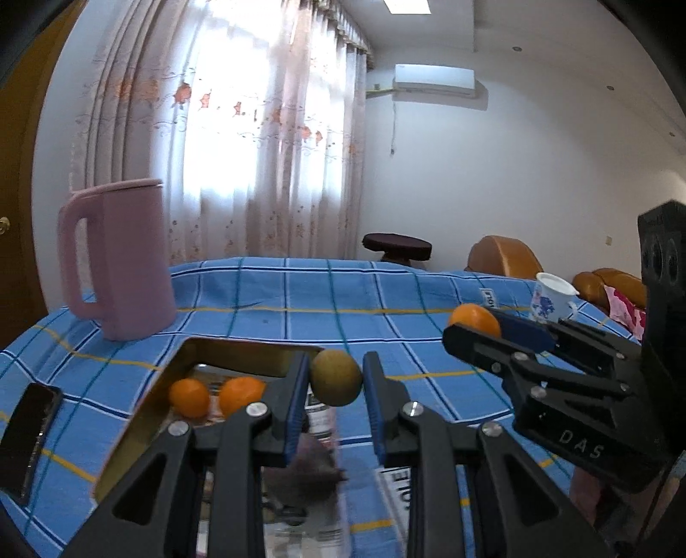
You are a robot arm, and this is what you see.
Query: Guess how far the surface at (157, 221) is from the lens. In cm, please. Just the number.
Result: 29.3
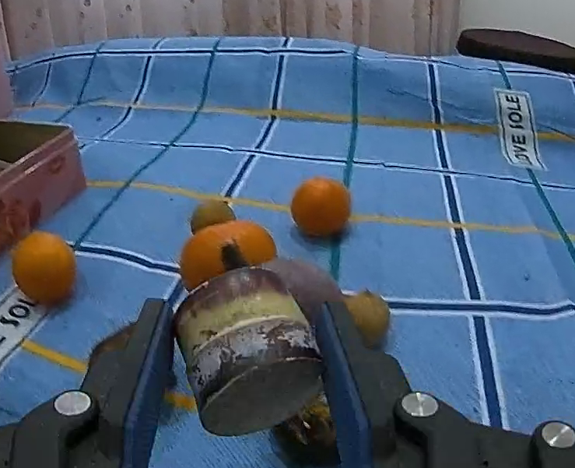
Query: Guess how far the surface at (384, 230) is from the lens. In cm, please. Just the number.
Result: 28.9
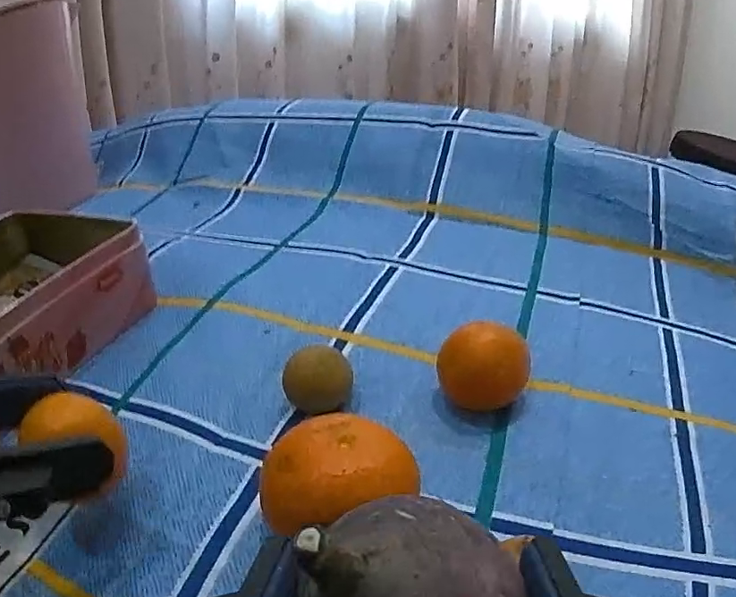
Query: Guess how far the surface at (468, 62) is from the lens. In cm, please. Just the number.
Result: 142.8
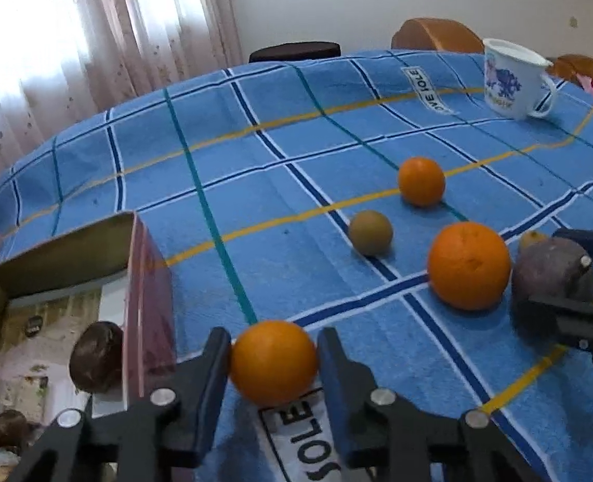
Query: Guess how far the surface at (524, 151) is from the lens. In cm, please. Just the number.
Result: 26.6
